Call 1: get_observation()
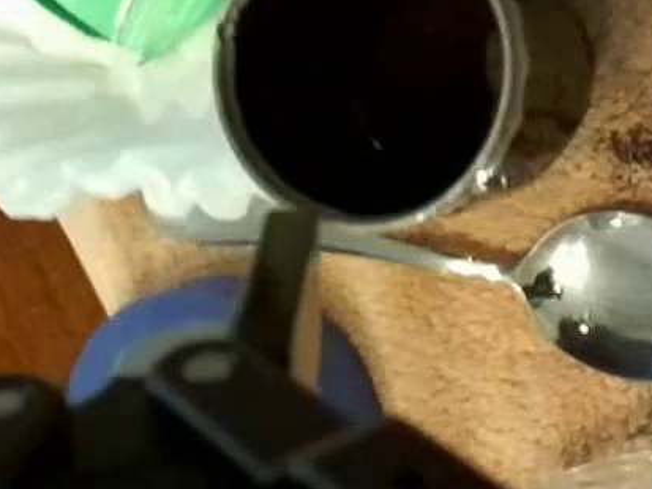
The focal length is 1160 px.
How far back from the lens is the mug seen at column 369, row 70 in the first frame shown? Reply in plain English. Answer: Around 11.8 inches.
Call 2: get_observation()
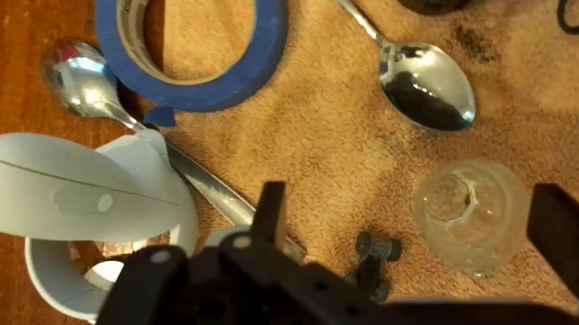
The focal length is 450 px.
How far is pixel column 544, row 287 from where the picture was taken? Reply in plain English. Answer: 10.3 inches.
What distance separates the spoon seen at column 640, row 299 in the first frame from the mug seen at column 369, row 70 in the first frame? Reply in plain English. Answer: Looks like 3.6 inches.
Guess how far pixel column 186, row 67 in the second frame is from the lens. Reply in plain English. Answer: It's roughly 11.3 inches from the lens.
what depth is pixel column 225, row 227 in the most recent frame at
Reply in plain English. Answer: It's about 11.2 inches away.
